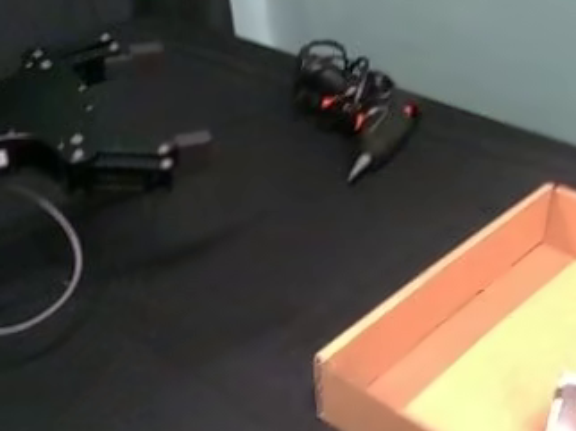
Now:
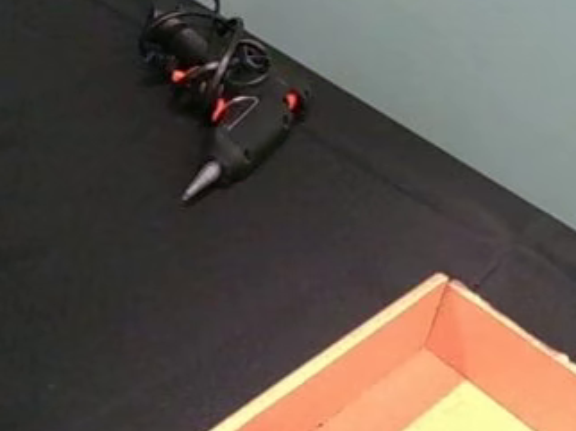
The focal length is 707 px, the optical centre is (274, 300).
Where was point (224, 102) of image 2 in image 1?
[362, 115]
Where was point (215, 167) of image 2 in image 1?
[367, 156]
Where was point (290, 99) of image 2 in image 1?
[408, 109]
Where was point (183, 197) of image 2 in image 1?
[348, 179]
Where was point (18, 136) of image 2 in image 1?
[221, 160]
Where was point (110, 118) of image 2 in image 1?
[280, 142]
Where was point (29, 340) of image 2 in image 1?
[273, 269]
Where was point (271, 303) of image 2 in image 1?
[427, 232]
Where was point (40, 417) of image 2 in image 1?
[296, 306]
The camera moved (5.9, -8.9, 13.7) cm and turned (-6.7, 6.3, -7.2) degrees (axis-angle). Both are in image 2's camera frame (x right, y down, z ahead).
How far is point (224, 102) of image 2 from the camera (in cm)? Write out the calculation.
Match in image 1: (362, 115)
Lens distortion: small
Corrected for the turn = (362, 115) rotated by (6.7, -6.3, 7.2) degrees = (314, 34)
Shift in x = 314 - 224 = 90 px
Pixels from centre = 314 - 274 = 40 px
Depth = (focal length · move right - pixels from centre · move ahead) / shift = (707 · 5.9 - 40 · 13.7) / 90 = (4171.3 - 548) / 90 = 3623.3 / 90 = 40.3 cm
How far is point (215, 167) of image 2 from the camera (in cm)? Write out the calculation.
Match in image 1: (367, 156)
Lens distortion: small
Corrected for the turn = (367, 156) rotated by (6.7, -6.3, 7.2) degrees = (313, 78)
Shift in x = 313 - 215 = 98 px
Pixels from centre = 313 - 274 = 39 px
Depth = (focal length · move right - pixels from centre · move ahead) / shift = (707 · 5.9 - 39 · 13.7) / 98 = (4171.3 - 534.3) / 98 = 3637 / 98 = 37.1 cm
